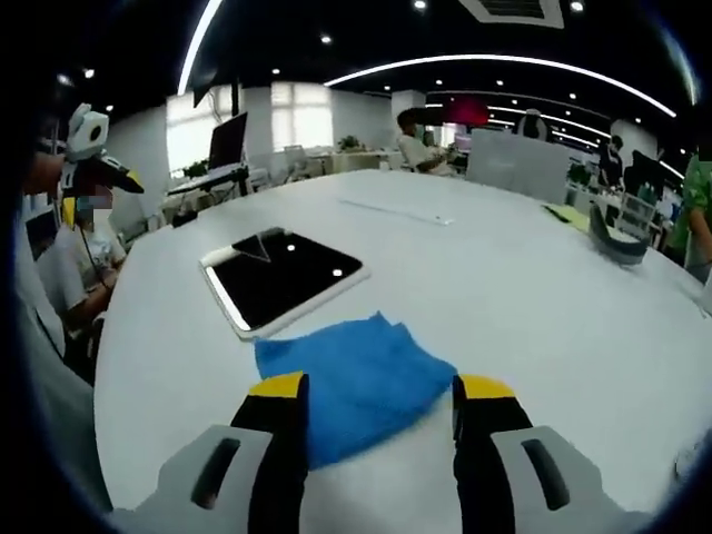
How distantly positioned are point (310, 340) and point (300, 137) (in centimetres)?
560.4

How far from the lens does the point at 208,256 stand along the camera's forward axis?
318mm

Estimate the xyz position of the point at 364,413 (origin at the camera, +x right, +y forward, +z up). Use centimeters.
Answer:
(-0.3, 11.7, -8.0)

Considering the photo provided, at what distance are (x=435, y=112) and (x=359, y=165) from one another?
1.588 m

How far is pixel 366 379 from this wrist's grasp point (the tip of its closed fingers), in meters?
0.022

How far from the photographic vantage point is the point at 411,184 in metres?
0.775

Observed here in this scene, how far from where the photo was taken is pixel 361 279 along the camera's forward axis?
25.9 cm

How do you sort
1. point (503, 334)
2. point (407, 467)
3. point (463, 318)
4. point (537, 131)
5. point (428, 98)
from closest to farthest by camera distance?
1. point (407, 467)
2. point (503, 334)
3. point (463, 318)
4. point (537, 131)
5. point (428, 98)

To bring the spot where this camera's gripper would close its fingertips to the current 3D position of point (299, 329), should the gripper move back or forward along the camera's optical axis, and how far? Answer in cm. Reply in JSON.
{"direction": "forward", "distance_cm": 6.7}

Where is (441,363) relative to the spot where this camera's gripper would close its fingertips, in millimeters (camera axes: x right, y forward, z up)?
(36, 14, -4)

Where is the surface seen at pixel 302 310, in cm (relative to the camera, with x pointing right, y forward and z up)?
(-6.3, 21.0, -3.5)

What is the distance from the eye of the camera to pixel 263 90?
3.531 m

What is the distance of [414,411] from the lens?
0.116 meters

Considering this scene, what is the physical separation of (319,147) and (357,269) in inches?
222.60

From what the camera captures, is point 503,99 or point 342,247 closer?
point 342,247

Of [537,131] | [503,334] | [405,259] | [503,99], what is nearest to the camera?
[503,334]

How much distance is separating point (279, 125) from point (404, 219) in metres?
5.242

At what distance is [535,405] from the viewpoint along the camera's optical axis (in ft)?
0.377

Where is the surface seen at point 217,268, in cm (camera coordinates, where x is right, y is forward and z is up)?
(-21.5, 28.2, 0.6)

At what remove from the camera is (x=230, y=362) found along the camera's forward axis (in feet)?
0.524

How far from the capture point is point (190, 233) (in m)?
0.462

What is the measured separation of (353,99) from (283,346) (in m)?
6.747

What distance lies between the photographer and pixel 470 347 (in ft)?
0.560

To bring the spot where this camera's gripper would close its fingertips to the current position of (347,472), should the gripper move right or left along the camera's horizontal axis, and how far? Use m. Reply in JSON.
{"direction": "left", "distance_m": 0.023}

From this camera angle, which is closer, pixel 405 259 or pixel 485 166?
pixel 405 259

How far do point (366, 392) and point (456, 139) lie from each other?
3191 mm
